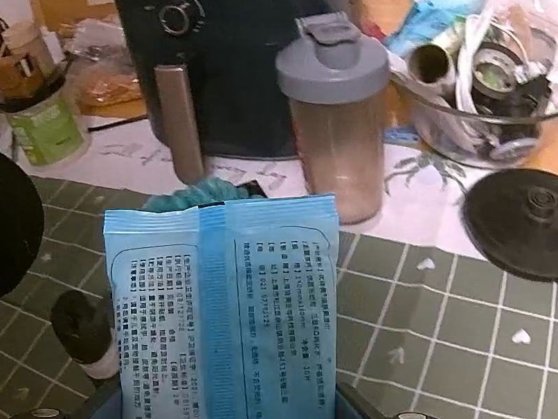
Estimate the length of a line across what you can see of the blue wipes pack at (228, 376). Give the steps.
Actual span ≈ 5.6 cm
Opposite edges: (121, 382), (336, 370)
Apparent span = sqrt((336 - 121)^2 + (382 - 370)^2) = 215 px
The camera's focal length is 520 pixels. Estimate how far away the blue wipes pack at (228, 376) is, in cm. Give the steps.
Distance from the camera = focal length * actual span / apparent span = 520 * 5.6 / 215 = 13.5 cm
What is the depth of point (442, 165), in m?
0.50
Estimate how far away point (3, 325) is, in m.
0.47
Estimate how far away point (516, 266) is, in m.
0.38
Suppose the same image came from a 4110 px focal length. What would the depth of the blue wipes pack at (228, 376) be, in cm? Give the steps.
Distance from the camera = focal length * actual span / apparent span = 4110 * 5.6 / 215 = 107.1 cm
